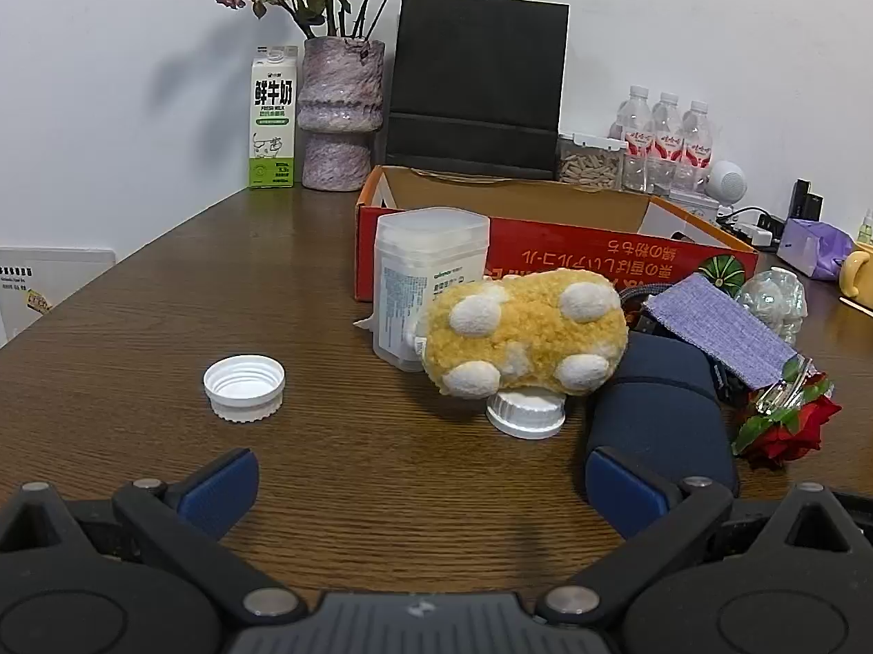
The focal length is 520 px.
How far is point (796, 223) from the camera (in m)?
0.64
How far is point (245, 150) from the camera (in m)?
0.85
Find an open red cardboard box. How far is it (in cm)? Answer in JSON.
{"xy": [566, 250], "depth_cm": 35.7}
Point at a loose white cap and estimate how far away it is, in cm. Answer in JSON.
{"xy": [245, 388], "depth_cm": 23.6}
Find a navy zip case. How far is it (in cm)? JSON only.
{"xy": [655, 408], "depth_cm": 21.7}
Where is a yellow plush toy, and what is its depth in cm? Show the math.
Position in the image: (524, 343)
Edges: (419, 337), (628, 330)
Size in pixels = sqrt((628 - 419)^2 + (337 - 330)^2) = 209 px
Physical size ≈ 9.9 cm
Distance = focal length * physical size / size in pixels = 520 * 9.9 / 209 = 24.6 cm
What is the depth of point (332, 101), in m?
0.70
